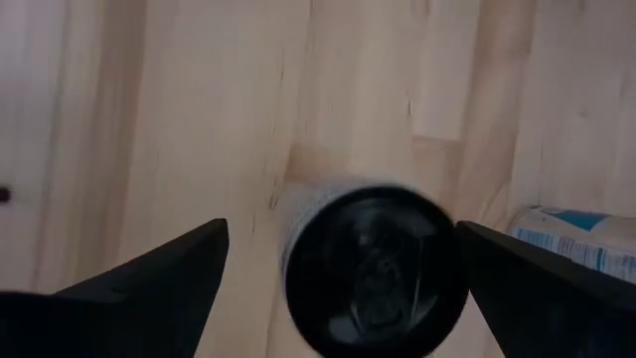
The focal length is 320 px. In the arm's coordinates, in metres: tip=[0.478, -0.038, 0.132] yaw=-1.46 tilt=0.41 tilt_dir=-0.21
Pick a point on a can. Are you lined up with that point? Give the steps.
Can: at (373, 263)
Spot straight below the gripper: (349, 238)
Error right in the image ≈ 0.005 m
Error up in the image ≈ -0.007 m
Image right, in the arm's axes = (cos(yaw), sin(yaw)) = (cos(-1.46), sin(-1.46)) = (0.111, -0.994)
Image up, in the arm's axes = (-sin(yaw), cos(yaw)) = (0.994, 0.111)
Move = error right × image right + error up × image up = 0.005 × (0.111, -0.994) + (-0.007) × (0.994, 0.111) = (-0.006, -0.006) m
Goal = tip + move = (0.478, -0.038) + (-0.006, -0.006) = (0.472, -0.044) m
Length of the move = √((-0.006)² + (-0.006)²) = 0.008 m
Lined up (within 0.02 m)? 0.008 < 0.02, so yes
